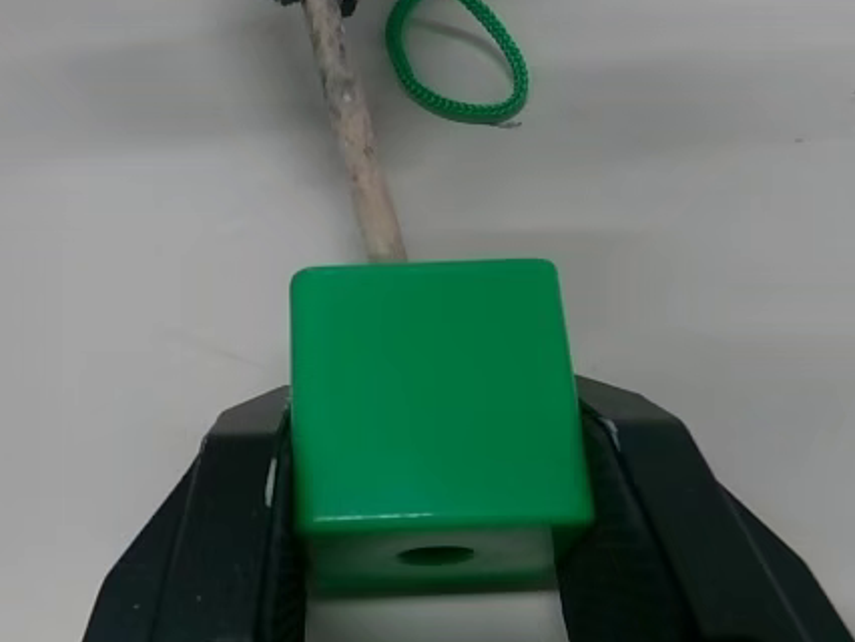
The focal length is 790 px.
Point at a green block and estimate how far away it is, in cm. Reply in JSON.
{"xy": [436, 426], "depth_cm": 7.6}
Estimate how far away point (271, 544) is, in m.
0.07
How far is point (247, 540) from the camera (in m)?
0.07
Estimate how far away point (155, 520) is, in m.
0.07
